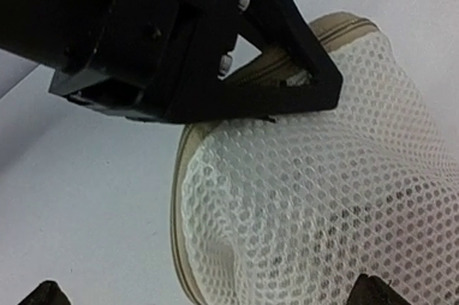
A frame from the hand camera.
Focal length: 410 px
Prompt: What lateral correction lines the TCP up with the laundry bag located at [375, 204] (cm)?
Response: 5.6 cm to the right.

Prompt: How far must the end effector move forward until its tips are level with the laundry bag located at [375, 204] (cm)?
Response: 3.9 cm.

